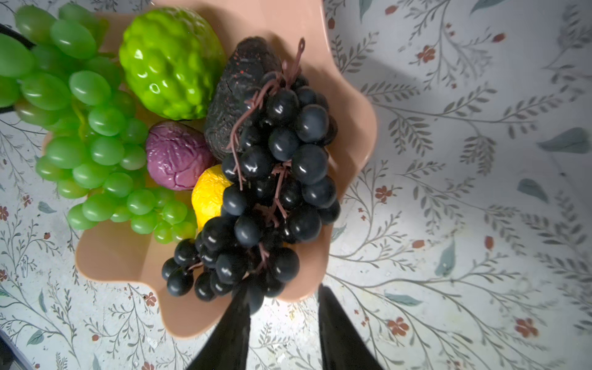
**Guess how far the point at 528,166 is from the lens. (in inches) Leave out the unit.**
6.2

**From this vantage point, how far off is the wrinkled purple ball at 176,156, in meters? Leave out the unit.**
0.154

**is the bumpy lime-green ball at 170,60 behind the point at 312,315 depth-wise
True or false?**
false

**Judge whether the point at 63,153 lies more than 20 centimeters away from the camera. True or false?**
false

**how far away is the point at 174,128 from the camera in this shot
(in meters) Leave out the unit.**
0.158

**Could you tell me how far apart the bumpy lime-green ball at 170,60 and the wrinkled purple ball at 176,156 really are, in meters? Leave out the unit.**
0.059

